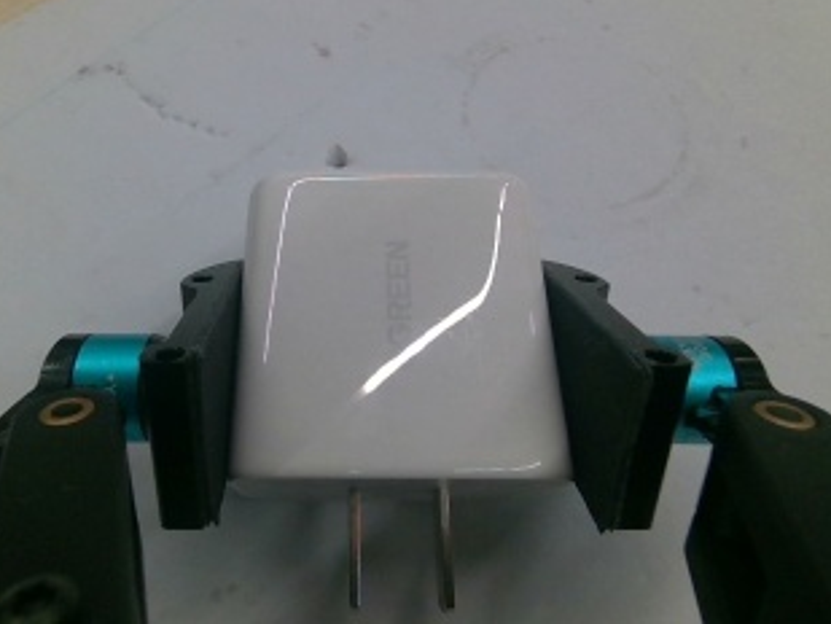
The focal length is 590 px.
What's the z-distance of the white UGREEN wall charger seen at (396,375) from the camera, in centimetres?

7.5 cm or so.

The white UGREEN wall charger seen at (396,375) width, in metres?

It measures about 0.041 m.

